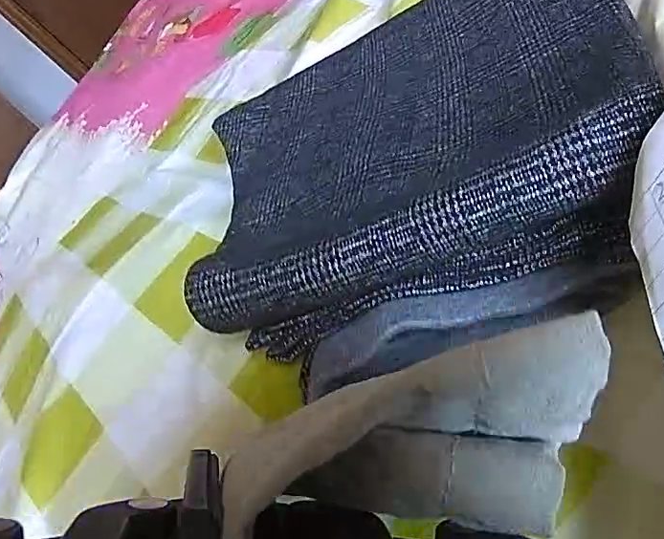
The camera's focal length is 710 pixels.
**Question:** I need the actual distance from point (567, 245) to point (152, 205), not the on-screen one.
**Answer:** They're about 0.334 m apart.

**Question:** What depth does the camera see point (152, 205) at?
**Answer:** The depth is 0.479 m.

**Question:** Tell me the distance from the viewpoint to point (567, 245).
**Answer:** 0.210 m or so.

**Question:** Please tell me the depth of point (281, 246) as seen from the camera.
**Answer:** I'd say 0.243 m.

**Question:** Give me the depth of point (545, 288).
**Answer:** It's 0.217 m away.

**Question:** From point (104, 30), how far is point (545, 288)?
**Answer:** About 2.669 m apart.

